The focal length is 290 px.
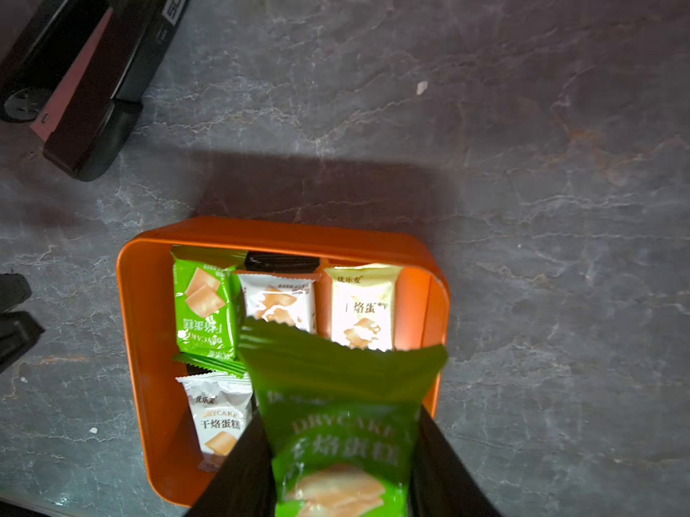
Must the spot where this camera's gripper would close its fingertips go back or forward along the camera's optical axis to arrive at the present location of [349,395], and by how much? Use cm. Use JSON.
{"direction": "back", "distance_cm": 2.7}

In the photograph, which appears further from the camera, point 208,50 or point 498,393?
point 498,393

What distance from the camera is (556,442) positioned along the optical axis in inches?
8.91

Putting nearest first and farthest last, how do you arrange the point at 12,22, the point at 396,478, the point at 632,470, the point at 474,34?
the point at 396,478 → the point at 474,34 → the point at 12,22 → the point at 632,470

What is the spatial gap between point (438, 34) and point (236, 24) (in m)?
0.122

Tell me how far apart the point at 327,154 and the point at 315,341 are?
14.2 centimetres

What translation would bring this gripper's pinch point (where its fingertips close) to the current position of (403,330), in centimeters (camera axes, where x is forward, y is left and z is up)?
(11.8, -4.4, 0.0)

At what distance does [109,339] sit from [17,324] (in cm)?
15.7

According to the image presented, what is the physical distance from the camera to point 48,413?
28.2 centimetres

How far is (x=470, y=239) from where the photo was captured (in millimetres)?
194

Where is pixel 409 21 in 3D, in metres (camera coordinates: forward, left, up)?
(0.166, -0.037, 0.128)

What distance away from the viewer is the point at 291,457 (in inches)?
2.88

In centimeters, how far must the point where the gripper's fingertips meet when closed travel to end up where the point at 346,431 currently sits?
2.6

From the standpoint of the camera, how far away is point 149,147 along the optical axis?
0.201 m

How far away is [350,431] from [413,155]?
157 mm

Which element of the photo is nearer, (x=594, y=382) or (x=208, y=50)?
(x=208, y=50)

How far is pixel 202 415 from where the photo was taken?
214mm

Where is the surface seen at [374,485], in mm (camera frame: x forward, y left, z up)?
(75, -7, -53)

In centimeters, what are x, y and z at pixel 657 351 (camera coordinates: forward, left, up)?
(19.9, -20.7, -5.7)

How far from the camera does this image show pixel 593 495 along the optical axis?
0.774ft

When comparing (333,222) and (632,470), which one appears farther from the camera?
(632,470)

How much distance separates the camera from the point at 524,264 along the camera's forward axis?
194mm

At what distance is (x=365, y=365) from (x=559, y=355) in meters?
0.200

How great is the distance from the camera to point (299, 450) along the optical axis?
7.3 centimetres

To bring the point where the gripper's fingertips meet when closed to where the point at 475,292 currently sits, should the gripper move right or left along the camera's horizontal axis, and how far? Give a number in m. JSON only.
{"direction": "right", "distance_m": 0.092}

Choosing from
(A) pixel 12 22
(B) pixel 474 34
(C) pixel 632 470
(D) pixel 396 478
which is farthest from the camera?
(C) pixel 632 470

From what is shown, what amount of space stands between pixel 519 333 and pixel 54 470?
1.539 ft
